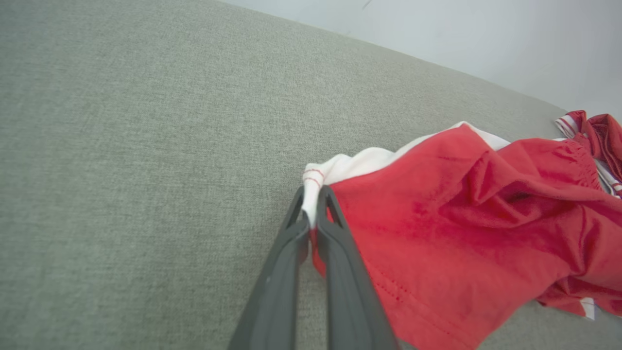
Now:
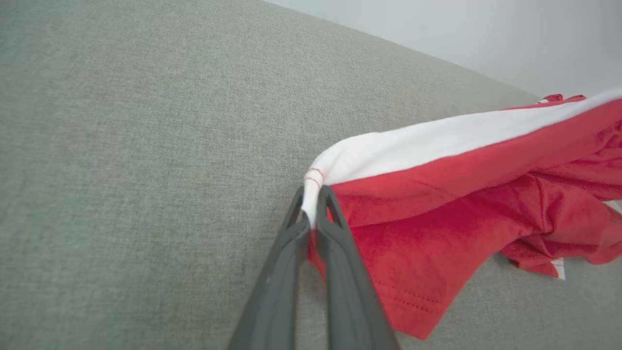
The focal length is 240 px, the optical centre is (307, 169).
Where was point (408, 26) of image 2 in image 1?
[423, 34]
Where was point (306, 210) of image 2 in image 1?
on the gripper
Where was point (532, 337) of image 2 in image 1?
out of view
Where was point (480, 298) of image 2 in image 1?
out of view
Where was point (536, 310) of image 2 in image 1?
out of view
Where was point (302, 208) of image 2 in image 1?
on the gripper
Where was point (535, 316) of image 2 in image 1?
out of view
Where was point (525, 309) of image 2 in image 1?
out of view
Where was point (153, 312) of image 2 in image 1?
out of view
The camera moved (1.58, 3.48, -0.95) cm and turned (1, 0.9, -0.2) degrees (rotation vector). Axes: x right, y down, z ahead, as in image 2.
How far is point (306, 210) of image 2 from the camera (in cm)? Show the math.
Same point in image 1: it moves with the camera, so can't triangulate
Depth ~ 8.2 cm
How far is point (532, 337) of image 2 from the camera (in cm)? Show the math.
Same point in image 1: out of view, so can't triangulate
Depth ~ 13.4 cm
